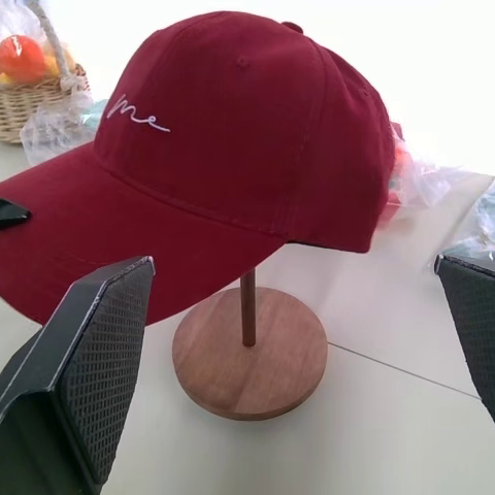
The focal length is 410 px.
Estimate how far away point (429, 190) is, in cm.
49.7
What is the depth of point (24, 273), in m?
0.175
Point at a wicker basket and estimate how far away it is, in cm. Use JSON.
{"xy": [19, 98], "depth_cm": 67.2}
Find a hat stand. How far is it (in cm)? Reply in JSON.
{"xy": [250, 350], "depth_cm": 35.4}
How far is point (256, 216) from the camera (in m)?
0.195
